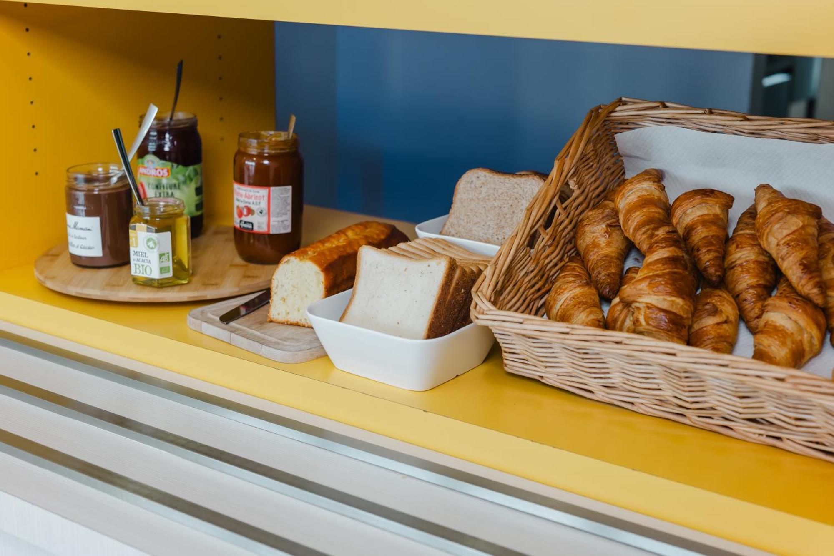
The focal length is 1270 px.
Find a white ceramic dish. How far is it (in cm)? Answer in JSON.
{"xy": [397, 350], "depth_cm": 125.1}
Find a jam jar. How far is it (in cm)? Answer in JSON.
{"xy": [267, 196], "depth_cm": 156.1}
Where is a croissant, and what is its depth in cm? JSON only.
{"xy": [749, 270], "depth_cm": 126.5}
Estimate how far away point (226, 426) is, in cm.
135.5
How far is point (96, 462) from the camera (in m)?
1.462
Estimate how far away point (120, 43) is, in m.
1.693
